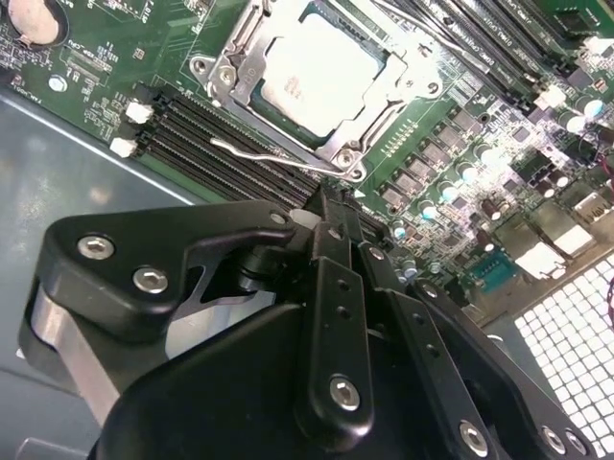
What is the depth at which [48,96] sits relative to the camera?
183 mm

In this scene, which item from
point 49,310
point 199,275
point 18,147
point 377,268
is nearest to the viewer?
point 49,310

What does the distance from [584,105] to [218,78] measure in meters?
0.171

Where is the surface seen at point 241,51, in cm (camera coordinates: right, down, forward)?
(-2.8, -7.8, 16.6)

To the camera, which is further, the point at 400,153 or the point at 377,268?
the point at 400,153

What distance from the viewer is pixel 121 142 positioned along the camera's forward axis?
0.178 meters

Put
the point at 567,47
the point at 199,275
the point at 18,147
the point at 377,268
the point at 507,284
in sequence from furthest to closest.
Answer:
the point at 507,284 > the point at 18,147 > the point at 567,47 > the point at 377,268 > the point at 199,275

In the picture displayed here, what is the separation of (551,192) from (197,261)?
0.189 metres

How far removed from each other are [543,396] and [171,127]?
183 mm

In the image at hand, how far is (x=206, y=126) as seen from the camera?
190 millimetres

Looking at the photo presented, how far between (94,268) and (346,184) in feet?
0.516

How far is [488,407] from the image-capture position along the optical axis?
8.9 cm

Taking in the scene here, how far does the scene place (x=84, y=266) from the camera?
0.066 meters

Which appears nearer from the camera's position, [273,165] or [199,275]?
[199,275]

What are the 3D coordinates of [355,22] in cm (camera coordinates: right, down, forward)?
(2.1, -8.8, 16.1)

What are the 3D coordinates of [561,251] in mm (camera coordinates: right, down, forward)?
(135, 12, 198)

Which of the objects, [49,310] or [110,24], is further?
[110,24]

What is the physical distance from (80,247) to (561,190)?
0.231 meters

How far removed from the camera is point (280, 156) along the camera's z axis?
199 mm

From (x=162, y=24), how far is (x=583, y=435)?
20.1cm

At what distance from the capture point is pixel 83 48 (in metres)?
0.171

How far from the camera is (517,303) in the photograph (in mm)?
216

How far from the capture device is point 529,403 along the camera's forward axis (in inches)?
3.28
